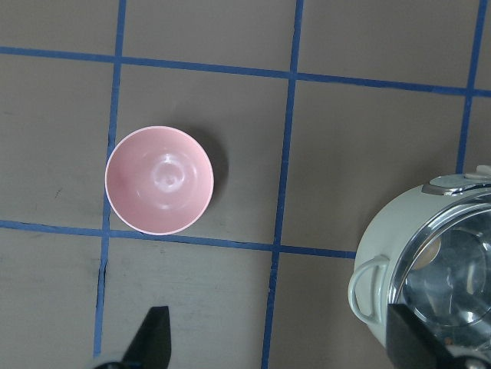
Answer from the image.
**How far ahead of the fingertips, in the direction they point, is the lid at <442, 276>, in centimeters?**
28.6 cm.

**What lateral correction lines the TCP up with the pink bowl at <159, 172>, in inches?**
5.2 in left.

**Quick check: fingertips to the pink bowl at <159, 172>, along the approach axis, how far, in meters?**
0.328 m.

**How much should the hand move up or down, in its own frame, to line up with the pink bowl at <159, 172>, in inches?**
1.6 in up.

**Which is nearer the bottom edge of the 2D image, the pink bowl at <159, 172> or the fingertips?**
The fingertips.

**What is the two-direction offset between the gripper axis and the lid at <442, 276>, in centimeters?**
23.7 cm right, 9.0 cm down.

